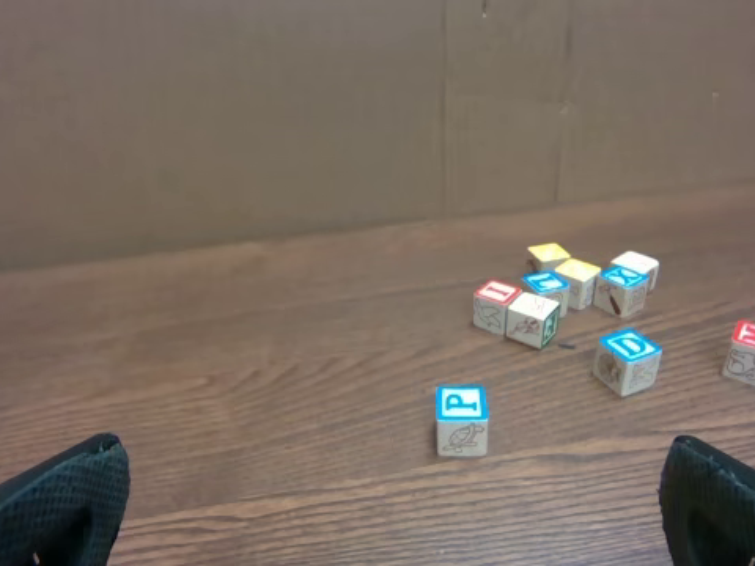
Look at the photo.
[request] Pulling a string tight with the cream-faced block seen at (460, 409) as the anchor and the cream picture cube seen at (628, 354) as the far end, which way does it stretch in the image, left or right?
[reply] right
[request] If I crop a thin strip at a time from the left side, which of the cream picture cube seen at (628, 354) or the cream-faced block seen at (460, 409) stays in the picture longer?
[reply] the cream picture cube
